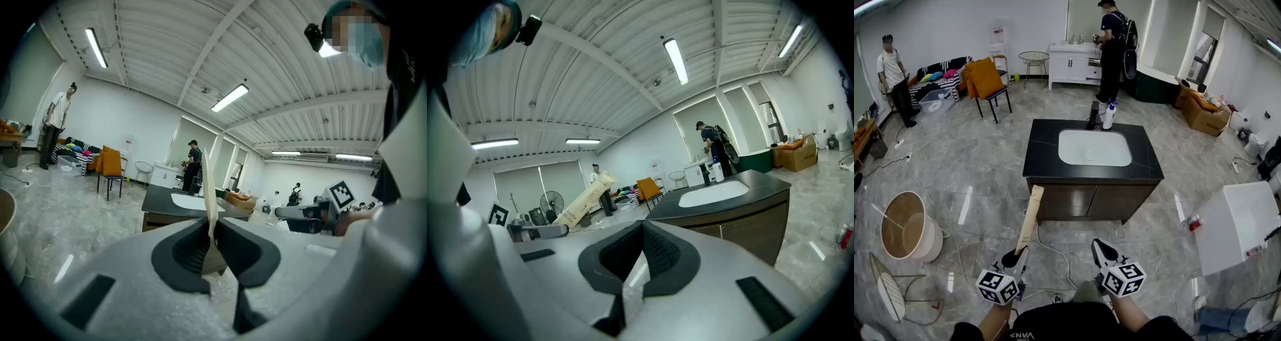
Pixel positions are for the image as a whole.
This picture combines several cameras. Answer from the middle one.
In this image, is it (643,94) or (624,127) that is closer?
(643,94)

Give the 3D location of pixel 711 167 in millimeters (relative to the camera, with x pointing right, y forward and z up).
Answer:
(1813, 2335, 121)

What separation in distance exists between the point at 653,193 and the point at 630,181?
6.749 feet

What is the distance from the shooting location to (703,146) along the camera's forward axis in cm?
278.0

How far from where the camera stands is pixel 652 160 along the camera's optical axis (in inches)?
142.70

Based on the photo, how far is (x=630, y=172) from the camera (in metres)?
4.132

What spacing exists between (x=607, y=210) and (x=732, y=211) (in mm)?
3292

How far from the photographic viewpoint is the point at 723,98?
7.263ft

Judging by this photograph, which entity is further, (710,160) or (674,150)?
(674,150)

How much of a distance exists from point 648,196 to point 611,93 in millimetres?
2494

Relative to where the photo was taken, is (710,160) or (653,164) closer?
(710,160)

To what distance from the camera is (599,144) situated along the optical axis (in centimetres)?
445.4

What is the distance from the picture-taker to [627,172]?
4.214 meters

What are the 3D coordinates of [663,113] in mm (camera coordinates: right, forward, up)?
(749, 3225, 2046)

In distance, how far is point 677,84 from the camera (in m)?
2.128

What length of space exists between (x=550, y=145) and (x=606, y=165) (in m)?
2.569

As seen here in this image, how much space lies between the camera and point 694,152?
2.948 m

